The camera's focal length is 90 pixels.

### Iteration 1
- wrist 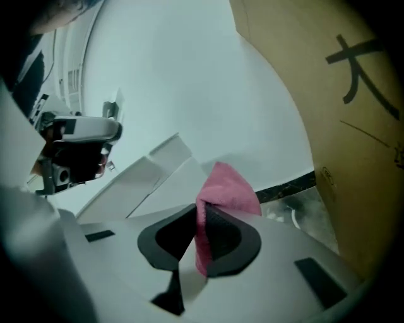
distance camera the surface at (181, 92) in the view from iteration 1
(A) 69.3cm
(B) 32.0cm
B

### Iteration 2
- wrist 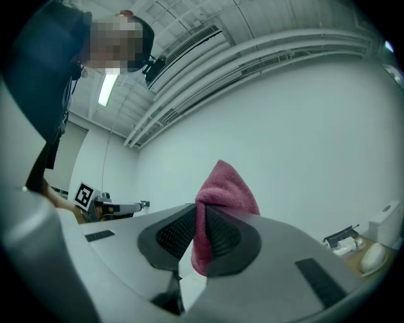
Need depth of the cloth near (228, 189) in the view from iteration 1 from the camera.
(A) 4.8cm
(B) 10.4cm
B
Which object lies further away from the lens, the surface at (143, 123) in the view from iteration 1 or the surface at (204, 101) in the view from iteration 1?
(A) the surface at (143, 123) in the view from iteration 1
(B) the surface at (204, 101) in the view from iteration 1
A
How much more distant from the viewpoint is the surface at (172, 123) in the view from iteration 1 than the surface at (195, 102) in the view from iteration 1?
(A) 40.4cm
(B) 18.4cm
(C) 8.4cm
C
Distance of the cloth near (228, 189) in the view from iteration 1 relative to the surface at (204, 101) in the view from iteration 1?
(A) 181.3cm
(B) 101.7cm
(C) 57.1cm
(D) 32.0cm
D
